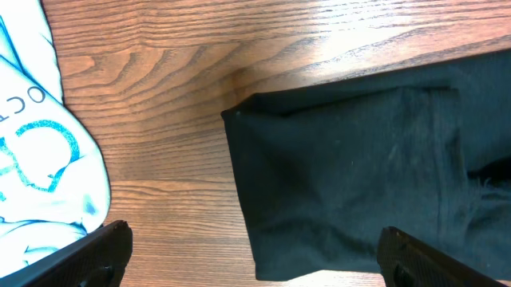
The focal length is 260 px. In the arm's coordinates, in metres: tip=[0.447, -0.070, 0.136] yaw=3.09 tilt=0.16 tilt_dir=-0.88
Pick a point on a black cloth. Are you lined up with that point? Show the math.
Black cloth: pixel (368, 154)
Spot straight below the gripper: (272, 130)
Error right in the image ~ 0.084 m
Error up in the image ~ -0.018 m
Image right, in the arm's axes = (cos(yaw), sin(yaw)) = (cos(3.09), sin(3.09)) = (-0.999, 0.052)
Image up, in the arm's axes = (-sin(yaw), cos(yaw)) = (-0.052, -0.999)
Move = error right * image right + error up * image up = 0.084 * (-0.999, 0.052) + (-0.018) * (-0.052, -0.999) = (-0.083, 0.022) m
Target = tip + move = (0.447, -0.070) + (-0.083, 0.022) = (0.364, -0.048) m
Distance to move = sqrt((-0.083)**2 + 0.022**2) = 0.086 m
Lined up (within 0.02 m)? 0.086 >= 0.02, so no
